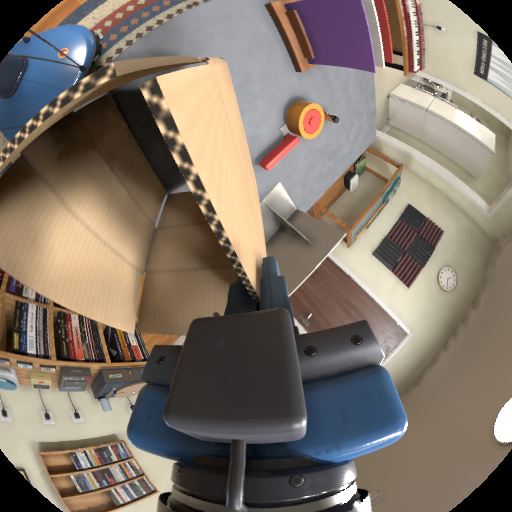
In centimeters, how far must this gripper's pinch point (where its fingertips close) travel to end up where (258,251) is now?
1.8

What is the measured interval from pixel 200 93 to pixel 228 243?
0.051 m

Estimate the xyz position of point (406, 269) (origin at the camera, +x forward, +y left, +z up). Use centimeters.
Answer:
(168.9, -167.0, -15.0)

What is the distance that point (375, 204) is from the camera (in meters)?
1.686

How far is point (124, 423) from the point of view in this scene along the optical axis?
2.489ft

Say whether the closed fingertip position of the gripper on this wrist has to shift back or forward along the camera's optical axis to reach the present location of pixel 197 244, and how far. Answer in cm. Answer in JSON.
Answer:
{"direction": "forward", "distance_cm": 15.4}

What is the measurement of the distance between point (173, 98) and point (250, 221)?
0.361 ft

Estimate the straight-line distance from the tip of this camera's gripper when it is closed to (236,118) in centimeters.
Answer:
15.7

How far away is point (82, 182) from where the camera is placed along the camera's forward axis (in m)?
0.160

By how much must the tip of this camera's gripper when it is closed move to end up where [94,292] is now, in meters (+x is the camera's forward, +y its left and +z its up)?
(0.014, 0.197, -0.030)

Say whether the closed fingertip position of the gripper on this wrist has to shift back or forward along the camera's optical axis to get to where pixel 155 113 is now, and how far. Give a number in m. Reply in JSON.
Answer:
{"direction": "back", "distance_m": 0.133}

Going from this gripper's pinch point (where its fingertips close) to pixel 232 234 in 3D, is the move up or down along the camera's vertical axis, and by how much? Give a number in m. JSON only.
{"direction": "up", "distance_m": 0.021}

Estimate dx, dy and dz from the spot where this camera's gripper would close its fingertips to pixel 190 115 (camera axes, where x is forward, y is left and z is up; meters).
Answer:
(-0.123, 0.018, 0.046)

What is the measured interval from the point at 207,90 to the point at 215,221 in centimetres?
5.6

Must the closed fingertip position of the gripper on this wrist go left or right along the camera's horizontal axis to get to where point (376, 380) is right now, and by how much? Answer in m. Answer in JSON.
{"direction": "right", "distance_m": 0.034}

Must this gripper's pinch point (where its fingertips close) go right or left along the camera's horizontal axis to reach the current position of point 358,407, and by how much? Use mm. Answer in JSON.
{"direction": "right", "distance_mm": 26}

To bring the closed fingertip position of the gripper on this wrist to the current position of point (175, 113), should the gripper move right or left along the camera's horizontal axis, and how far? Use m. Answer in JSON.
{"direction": "left", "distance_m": 0.018}

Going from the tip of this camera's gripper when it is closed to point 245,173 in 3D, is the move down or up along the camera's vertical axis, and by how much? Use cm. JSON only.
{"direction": "up", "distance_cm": 8.9}

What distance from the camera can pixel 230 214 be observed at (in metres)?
0.066

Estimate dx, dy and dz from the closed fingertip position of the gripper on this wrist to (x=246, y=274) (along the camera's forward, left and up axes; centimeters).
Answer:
(-7.9, 0.7, 0.6)
